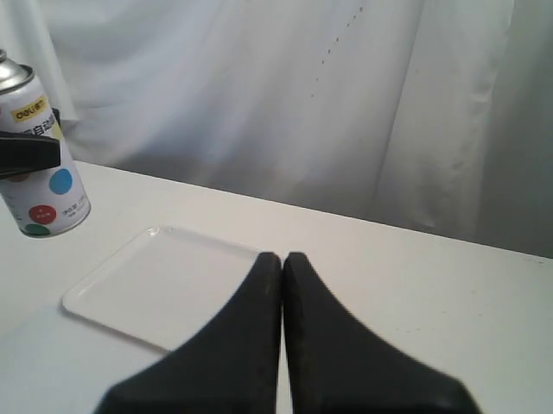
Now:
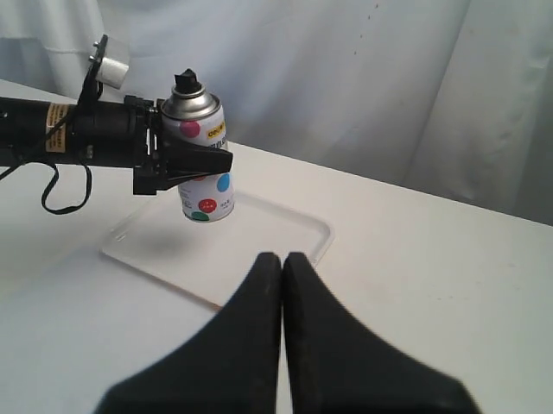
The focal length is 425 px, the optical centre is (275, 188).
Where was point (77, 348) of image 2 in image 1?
out of view
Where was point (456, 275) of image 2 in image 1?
[423, 307]
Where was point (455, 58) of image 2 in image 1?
[405, 96]
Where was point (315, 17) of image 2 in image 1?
[271, 64]
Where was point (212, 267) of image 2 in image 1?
[179, 319]
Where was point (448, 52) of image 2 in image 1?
[397, 91]
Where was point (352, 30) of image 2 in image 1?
[306, 74]
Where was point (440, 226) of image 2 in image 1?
[404, 258]
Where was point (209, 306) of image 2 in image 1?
hidden
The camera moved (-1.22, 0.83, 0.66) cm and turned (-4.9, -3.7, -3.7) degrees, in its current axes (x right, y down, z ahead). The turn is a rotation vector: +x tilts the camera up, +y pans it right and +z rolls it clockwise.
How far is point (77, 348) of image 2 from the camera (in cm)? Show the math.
In image 1: out of view, so can't triangulate
Depth by eye ≈ 41.9 cm
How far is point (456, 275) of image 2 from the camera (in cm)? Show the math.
In image 1: (423, 307)
Lens distortion: small
Corrected for the turn = (423, 307) rotated by (4.9, 3.7, 3.7) degrees = (444, 281)
Disparity in x = 444 - 456 = -12 px
Pixels from centre = 444 - 275 = 169 px
Depth = (focal length * move right - pixels from centre * move ahead) / disparity = (425 * (-1.22) - 169 * 0.66) / (-12) = (-518.5 - 111.54) / (-12) = -630.04 / (-12) = 52.5 cm
